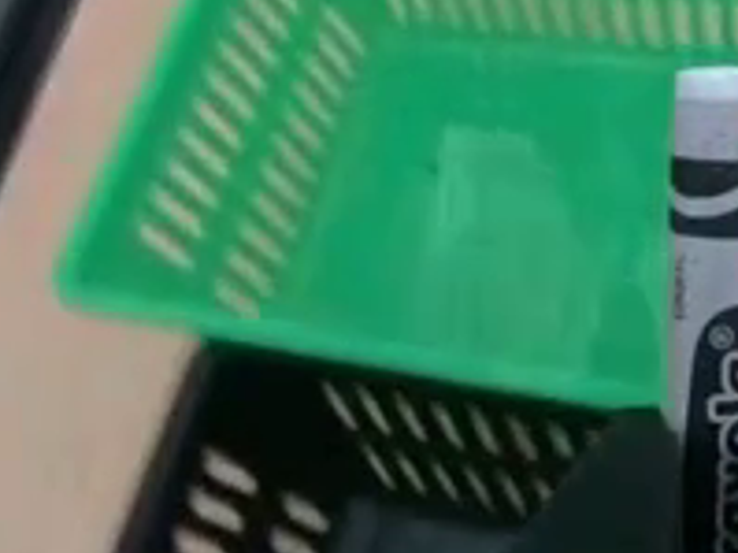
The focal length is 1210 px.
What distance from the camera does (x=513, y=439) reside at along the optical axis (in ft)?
0.665

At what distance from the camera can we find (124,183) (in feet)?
0.767

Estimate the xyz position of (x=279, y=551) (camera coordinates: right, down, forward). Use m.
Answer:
(-0.015, 0.051, 0.232)

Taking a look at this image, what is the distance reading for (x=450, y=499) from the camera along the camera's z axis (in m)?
0.235

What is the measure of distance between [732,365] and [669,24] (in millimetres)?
178

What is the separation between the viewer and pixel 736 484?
0.312 feet

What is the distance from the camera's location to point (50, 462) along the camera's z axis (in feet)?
0.910

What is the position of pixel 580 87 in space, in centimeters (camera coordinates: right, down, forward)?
(4.9, -4.4, 27.3)

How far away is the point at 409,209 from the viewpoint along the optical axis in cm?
27.4

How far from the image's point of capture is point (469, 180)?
0.272 meters

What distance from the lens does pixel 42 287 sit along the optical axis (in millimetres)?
300

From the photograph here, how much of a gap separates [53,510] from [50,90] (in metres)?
0.113

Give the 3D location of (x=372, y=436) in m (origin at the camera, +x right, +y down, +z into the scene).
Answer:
(0.002, 0.029, 0.223)

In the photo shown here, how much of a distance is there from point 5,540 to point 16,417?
2.7 centimetres

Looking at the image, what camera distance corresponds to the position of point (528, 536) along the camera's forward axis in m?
0.079

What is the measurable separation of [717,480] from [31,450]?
0.211 m
